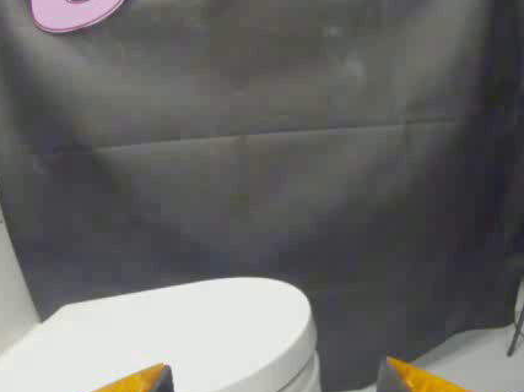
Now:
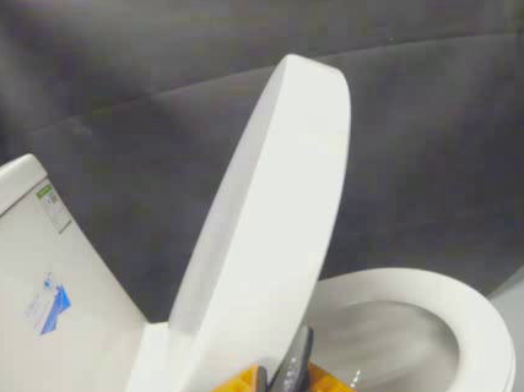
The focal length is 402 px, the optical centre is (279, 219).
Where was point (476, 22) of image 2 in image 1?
[371, 113]
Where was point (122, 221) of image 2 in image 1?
[48, 250]
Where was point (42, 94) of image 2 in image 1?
[15, 131]
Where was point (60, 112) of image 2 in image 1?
[24, 148]
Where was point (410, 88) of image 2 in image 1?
[301, 168]
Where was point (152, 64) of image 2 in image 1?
[100, 123]
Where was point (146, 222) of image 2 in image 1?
[67, 254]
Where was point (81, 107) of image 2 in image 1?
[40, 148]
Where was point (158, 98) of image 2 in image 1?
[98, 152]
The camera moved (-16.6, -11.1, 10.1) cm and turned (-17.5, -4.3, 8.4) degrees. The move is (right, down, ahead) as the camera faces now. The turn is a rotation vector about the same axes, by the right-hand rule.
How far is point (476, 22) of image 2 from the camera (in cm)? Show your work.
Same point in image 1: (371, 113)
Lens distortion: too large to triangulate
Depth ≈ 59.6 cm
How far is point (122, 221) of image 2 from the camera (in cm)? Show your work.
Same point in image 1: (48, 250)
Lens distortion: too large to triangulate
Depth ≈ 79.4 cm
